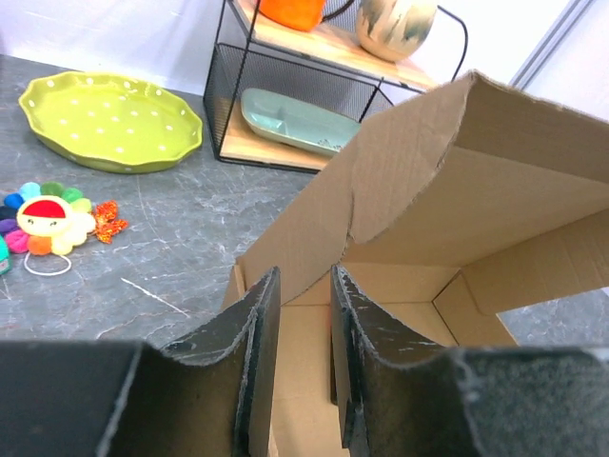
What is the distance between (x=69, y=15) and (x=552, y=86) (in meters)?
0.873

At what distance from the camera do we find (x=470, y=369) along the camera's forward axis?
3.3 cm

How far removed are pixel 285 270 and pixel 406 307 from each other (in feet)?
0.780

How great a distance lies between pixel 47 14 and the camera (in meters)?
0.487

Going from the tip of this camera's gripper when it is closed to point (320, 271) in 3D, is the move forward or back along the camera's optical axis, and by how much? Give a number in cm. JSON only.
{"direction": "forward", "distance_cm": 4.4}

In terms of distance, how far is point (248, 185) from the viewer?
477 millimetres

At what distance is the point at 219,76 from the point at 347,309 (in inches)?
18.66

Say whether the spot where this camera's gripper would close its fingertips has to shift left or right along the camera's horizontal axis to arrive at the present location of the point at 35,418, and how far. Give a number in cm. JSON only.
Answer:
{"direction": "left", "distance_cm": 2.1}

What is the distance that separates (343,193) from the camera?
17.7 centimetres

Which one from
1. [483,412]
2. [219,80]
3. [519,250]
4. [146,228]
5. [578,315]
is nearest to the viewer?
[483,412]

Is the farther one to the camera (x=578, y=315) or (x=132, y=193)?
(x=578, y=315)

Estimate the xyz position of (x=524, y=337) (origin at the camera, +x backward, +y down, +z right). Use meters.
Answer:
(-0.466, 0.136, 0.271)

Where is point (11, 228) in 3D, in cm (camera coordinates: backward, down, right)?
(-29.9, -0.1, -24.1)

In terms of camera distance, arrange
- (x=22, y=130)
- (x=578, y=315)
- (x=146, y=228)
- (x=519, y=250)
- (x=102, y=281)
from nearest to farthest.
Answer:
(x=102, y=281), (x=519, y=250), (x=146, y=228), (x=22, y=130), (x=578, y=315)

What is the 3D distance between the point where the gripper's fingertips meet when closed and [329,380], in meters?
0.205

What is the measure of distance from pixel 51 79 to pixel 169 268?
0.979 ft

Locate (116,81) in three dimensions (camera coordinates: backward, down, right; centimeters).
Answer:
(-49.7, -20.0, -26.0)

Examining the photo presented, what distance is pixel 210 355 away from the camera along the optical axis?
2.71 inches

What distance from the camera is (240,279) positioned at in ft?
0.930

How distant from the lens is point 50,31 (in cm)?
50.0

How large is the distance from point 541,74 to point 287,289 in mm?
847

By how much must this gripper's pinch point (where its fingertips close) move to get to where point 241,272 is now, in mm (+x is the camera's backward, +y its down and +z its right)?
(-136, 14, -51)

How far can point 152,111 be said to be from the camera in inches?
19.55

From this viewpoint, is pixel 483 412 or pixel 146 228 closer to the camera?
pixel 483 412

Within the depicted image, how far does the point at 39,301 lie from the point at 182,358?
280 millimetres

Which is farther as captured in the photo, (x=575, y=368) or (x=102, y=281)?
(x=102, y=281)

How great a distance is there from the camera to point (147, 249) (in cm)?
34.7
